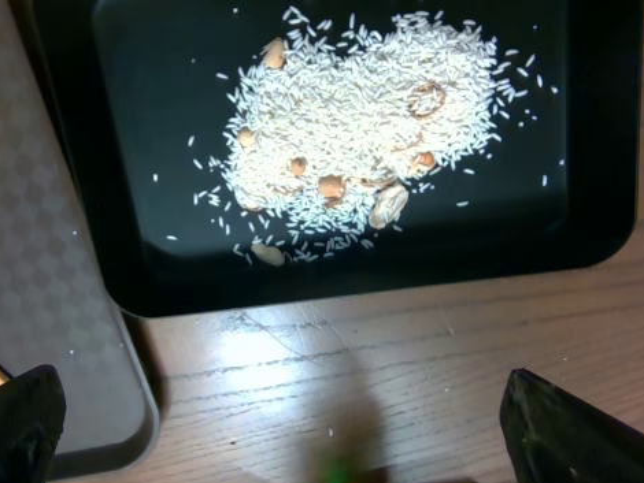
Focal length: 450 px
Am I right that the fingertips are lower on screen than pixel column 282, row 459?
No.
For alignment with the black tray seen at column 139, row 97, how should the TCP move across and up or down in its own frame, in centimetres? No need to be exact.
Move 8 cm to the left and 4 cm up.
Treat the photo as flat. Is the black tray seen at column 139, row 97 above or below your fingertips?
In the photo, the black tray seen at column 139, row 97 is above the fingertips.
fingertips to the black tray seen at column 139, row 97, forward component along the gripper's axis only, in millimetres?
191 mm ahead.
